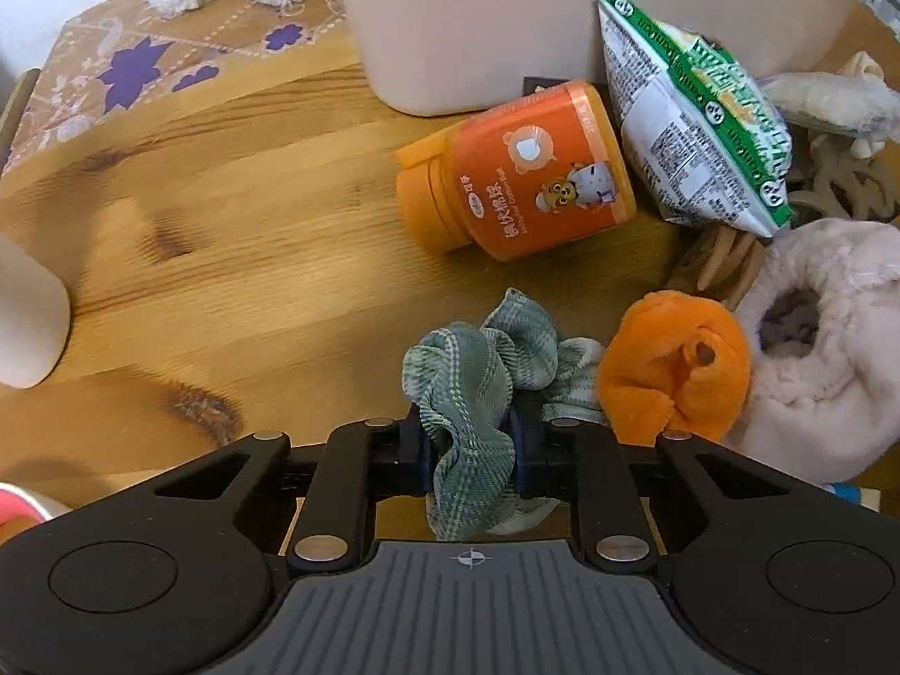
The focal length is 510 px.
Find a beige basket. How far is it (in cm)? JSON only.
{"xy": [464, 0], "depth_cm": 16.0}
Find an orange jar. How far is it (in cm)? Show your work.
Pixel: (525, 176)
Edge pixels: (487, 111), (534, 252)
Size in pixels = √((534 − 487)² + (252 − 111)²) = 149 px
True size ≈ 5.0 cm
Distance = focal length × true size / size in pixels = 510 × 5.0 / 149 = 17.1 cm
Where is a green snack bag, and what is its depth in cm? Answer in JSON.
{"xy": [666, 68], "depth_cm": 14.5}
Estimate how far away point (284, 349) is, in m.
0.189
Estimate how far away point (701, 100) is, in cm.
13.9
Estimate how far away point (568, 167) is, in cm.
15.8
